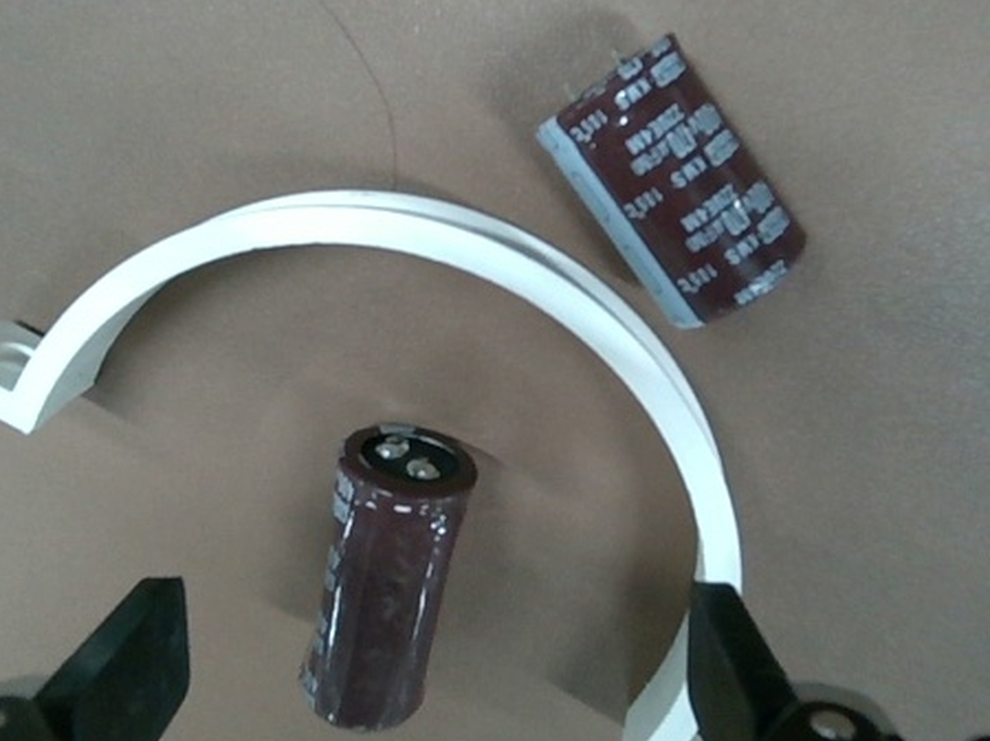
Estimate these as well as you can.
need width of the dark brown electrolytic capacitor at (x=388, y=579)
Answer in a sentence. In reality, the dark brown electrolytic capacitor at (x=388, y=579) is 0.026 m wide.
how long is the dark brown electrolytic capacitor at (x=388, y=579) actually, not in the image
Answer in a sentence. The longest side of the dark brown electrolytic capacitor at (x=388, y=579) is approximately 0.067 m.
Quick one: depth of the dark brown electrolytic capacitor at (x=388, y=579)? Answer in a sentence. Seen from the camera, the dark brown electrolytic capacitor at (x=388, y=579) lies at a depth of 0.175 m.
